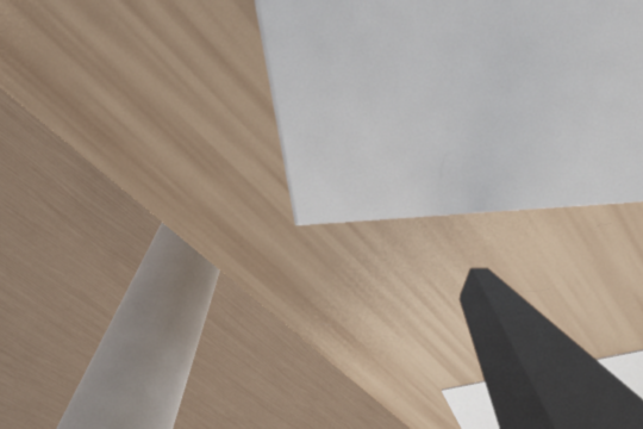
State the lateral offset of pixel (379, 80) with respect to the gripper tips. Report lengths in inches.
Close to 1.2 inches to the right.

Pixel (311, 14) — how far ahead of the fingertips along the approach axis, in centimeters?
0.9 centimeters forward.

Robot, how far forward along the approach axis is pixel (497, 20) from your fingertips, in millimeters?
Close to 7 millimeters.

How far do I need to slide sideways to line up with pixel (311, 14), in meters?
I'd say 0.018 meters to the right.

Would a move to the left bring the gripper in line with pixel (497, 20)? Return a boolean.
false

